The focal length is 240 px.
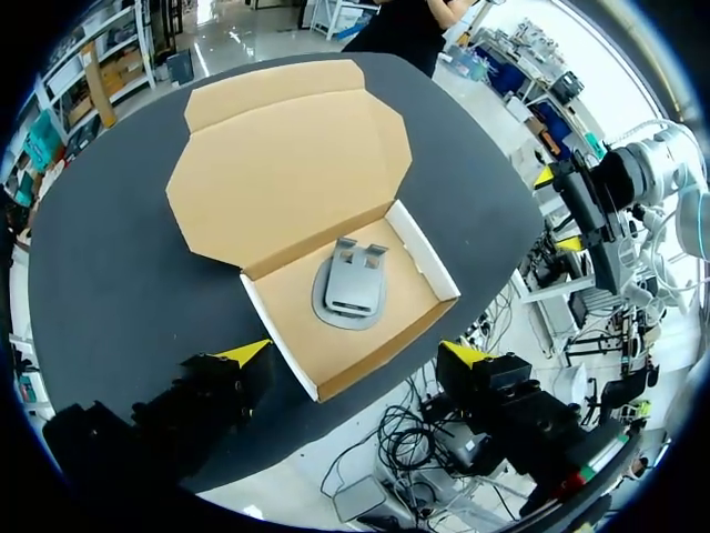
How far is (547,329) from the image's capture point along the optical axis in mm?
1358

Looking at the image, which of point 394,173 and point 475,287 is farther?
point 475,287

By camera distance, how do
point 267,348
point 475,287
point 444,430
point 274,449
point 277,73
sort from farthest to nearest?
point 444,430, point 475,287, point 274,449, point 277,73, point 267,348

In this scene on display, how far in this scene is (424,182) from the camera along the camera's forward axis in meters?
0.350

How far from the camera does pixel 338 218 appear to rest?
0.798ft

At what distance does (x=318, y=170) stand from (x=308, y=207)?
37 millimetres

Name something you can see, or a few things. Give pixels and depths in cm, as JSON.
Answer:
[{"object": "box", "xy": [427, 261], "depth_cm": 27.3}, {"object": "lid", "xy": [288, 168], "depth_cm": 19.8}, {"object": "stand", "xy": [354, 294], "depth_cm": 24.5}]

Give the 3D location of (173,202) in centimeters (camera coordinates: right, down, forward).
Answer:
(-15.6, -5.0, 15.1)

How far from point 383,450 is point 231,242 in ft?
3.362

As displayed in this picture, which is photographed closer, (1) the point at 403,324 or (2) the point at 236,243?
(2) the point at 236,243

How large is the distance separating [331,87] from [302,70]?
0.119 ft

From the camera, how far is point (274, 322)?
0.232 meters

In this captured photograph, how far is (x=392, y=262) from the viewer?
28.9 centimetres

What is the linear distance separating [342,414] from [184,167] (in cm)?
29.2

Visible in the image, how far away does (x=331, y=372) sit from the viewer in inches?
9.10

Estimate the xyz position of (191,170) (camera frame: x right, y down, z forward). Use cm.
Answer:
(-14.0, -7.7, 15.1)

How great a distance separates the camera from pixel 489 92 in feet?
8.282

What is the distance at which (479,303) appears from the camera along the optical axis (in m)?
0.312
